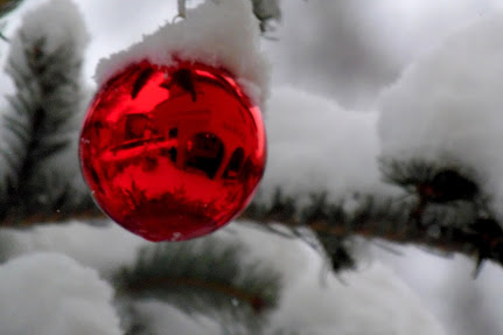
Query: Judging from the image, how far is the spot at pixel (154, 263) from the red christmas ornament at (173, 148), in millimetres? Answer in JSON.
Result: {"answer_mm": 131}
Query: Find the depth of the red christmas ornament at (173, 148). Report lengths in millimetres. Answer in JSON.
Result: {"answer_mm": 412}
Query: Find the depth of the spot at pixel (33, 111). Report lengths in millimetres. Answer in JSON.
Result: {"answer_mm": 515}
Query: Using depth, how far is the spot at pixel (33, 111) from the spot at pixel (276, 250), in millimetres? Answer in JSON.
Result: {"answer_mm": 164}
Query: From the camera, how far is the spot at pixel (33, 176), in millimetres? Answer in JSON.
Result: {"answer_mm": 501}
Query: Find the distance between the spot at pixel (154, 263) and the camera. Report lengths in millimetres. Answer in JSON.
Result: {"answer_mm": 530}
